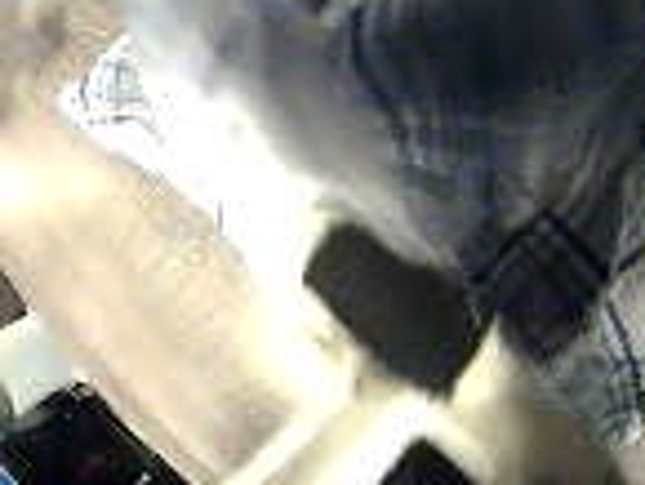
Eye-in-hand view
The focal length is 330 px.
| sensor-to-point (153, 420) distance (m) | 0.208 |
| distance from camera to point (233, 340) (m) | 0.166 |
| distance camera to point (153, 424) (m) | 0.210 |
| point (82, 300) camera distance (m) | 0.183 |
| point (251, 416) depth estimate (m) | 0.182 |
